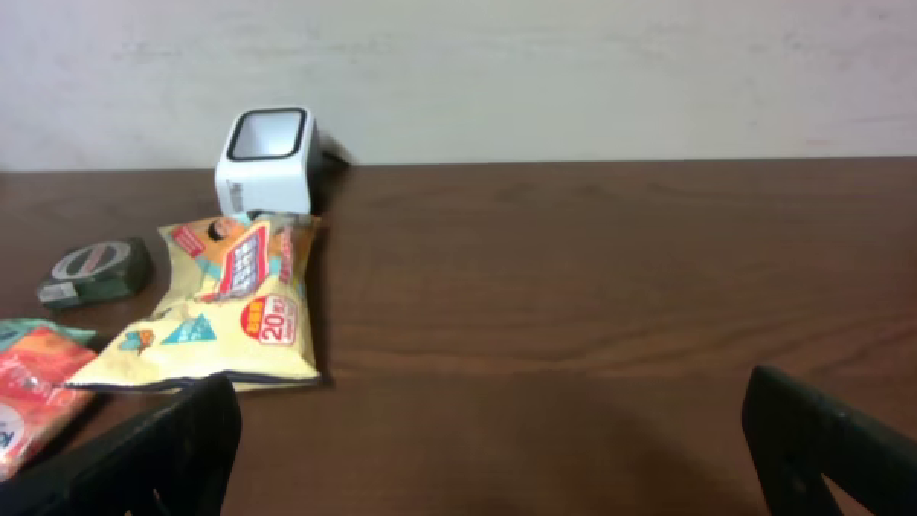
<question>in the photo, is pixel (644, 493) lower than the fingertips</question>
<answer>yes</answer>
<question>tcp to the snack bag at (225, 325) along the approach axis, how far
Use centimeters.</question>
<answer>18 centimetres</answer>
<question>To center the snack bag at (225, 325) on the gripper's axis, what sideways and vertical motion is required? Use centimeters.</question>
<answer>left 16 centimetres and down 10 centimetres</answer>
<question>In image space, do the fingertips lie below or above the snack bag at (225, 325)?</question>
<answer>below</answer>
